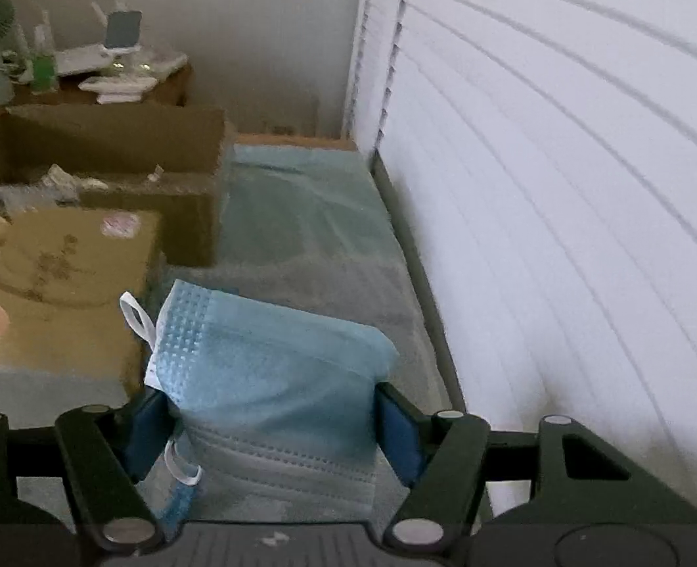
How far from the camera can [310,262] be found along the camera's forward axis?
34.4 centimetres

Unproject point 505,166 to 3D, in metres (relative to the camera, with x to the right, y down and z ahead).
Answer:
(0.088, -0.063, 0.255)

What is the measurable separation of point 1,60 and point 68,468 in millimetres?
900

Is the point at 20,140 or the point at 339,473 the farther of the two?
the point at 20,140

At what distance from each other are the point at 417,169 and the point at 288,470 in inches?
13.12

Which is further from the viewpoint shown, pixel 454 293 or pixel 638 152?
pixel 454 293

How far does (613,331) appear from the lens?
162 mm

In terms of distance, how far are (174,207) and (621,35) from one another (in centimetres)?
26.1

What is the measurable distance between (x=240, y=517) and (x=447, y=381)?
0.510 feet

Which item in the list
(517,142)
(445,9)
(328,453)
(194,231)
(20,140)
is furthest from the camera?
(20,140)

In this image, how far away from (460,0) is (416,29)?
0.349ft

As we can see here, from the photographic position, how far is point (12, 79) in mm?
719

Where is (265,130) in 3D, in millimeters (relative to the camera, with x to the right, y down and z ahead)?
(-177, -338, 1036)

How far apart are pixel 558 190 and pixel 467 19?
16.5cm

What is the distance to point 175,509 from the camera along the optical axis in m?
0.196

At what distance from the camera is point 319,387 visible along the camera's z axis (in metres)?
0.123

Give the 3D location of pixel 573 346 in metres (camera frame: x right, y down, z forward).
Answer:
(0.094, 0.026, 0.187)

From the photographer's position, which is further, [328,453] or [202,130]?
[202,130]

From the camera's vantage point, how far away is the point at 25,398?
182mm

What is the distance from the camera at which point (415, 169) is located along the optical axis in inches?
16.38

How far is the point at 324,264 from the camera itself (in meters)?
0.345

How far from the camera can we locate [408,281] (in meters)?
0.350

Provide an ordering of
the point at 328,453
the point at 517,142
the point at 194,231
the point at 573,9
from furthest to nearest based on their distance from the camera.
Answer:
the point at 194,231 > the point at 517,142 > the point at 573,9 > the point at 328,453
